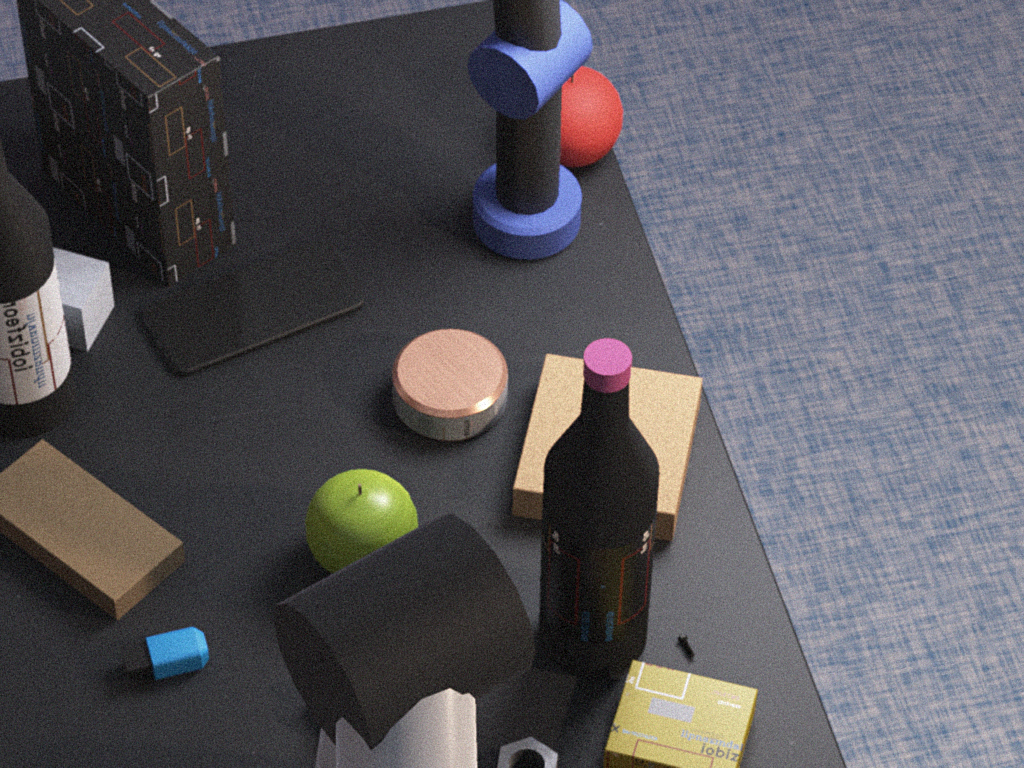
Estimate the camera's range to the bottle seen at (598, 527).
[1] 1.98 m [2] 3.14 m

1

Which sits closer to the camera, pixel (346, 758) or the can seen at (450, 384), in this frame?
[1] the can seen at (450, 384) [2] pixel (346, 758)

2

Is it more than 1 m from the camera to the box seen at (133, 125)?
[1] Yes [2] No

1

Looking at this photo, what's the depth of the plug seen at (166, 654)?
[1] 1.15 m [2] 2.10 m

2

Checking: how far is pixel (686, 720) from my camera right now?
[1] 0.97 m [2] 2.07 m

2

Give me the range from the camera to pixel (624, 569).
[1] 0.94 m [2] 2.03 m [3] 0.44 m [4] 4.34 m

2

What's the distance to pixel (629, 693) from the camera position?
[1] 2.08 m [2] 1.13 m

1

